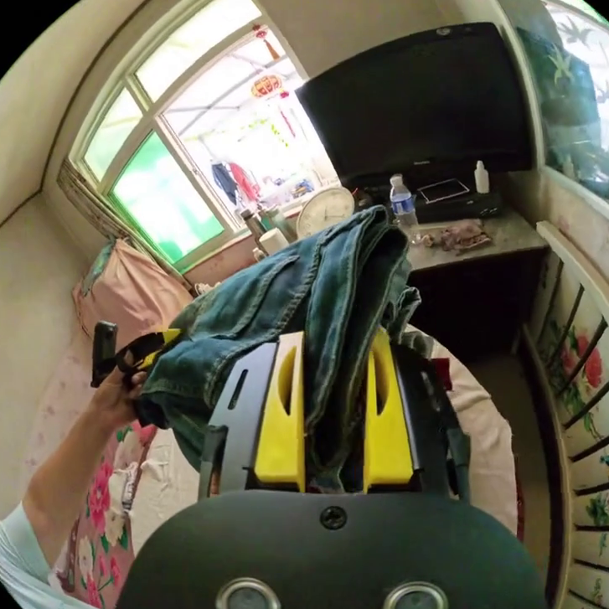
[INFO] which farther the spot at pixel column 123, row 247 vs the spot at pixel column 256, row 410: The spot at pixel column 123, row 247.
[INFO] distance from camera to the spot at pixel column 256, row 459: 2.3 inches.
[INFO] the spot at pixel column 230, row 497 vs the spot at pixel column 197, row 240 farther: The spot at pixel column 197, row 240.
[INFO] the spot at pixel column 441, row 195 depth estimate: 30.5 inches.
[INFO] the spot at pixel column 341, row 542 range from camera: 1.3 inches.
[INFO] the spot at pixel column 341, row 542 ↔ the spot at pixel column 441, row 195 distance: 40.3 inches.
